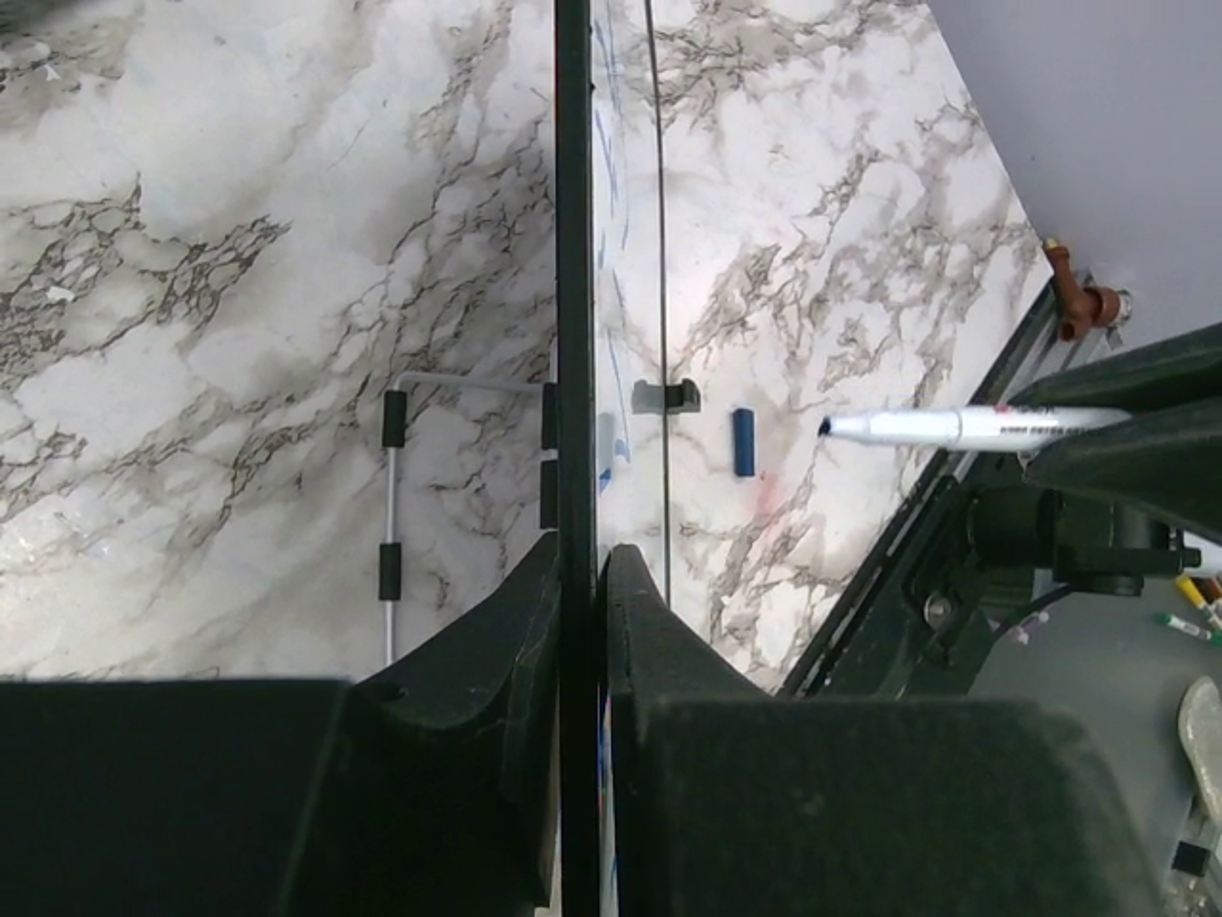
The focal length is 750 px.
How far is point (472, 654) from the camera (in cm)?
8.8
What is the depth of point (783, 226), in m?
0.502
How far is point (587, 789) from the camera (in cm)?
10.4
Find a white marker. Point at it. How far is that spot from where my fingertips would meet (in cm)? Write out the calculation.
Where the fingertips would meet: pixel (583, 562), depth ≈ 14.9 cm
White marker: pixel (999, 428), depth ≈ 16.8 cm
Ahead = object depth − fingertip depth = 16.8 − 14.9 = 1.9 cm
Right of the fingertips ≈ 9.3 cm
Down from the fingertips ≈ -2.7 cm
Straight-line distance = √(ahead² + right² + down²) = √(1.9² + 9.3² + (-2.7)²) = 9.9 cm
